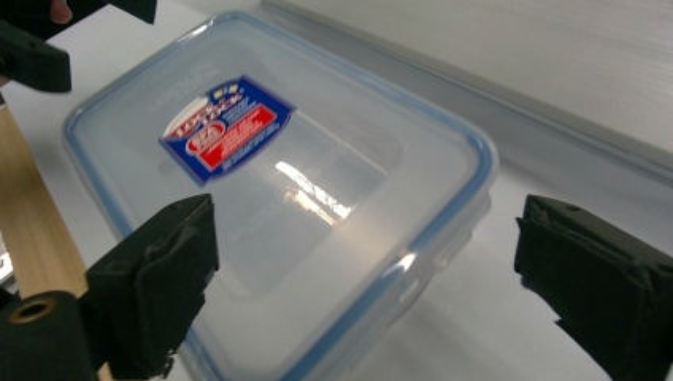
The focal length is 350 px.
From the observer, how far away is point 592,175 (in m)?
0.177

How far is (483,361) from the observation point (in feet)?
0.473

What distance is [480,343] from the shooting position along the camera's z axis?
14.8 cm

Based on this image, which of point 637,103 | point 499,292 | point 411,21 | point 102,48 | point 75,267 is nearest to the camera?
point 499,292

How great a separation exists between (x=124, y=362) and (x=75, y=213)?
232 mm

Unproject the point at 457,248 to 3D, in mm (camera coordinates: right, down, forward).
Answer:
(61, 28, 170)

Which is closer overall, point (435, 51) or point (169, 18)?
point (435, 51)

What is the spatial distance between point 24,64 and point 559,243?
20.0cm

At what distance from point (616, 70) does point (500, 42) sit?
0.217 ft

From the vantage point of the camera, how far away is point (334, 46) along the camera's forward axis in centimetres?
28.2

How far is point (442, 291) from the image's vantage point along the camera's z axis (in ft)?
0.535

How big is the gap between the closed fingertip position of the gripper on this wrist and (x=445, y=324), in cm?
7.9

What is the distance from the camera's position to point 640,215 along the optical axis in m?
0.162

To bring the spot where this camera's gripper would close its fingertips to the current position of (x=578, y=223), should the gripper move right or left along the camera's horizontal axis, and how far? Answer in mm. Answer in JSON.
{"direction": "right", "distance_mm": 44}

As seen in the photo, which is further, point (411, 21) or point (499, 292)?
point (411, 21)

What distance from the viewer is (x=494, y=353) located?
0.476 ft

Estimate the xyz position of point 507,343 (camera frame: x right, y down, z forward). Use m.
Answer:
(0.073, 0.065, 0.146)

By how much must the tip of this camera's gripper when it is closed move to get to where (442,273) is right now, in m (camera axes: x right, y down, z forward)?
(0.043, 0.032, 0.055)

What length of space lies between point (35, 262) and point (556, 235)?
0.968 feet

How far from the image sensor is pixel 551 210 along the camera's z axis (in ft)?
0.270

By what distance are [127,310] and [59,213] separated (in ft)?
0.816

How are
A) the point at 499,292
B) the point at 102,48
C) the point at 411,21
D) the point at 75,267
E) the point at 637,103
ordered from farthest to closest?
the point at 102,48
the point at 411,21
the point at 75,267
the point at 637,103
the point at 499,292

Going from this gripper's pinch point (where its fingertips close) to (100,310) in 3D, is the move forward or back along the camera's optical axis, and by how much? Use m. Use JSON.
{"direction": "back", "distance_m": 0.054}

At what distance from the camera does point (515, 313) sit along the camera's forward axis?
151 millimetres

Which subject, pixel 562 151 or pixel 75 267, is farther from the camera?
pixel 75 267

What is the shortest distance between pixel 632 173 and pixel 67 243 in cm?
33.9

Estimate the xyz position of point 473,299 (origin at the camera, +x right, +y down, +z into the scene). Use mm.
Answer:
(64, 50, 158)
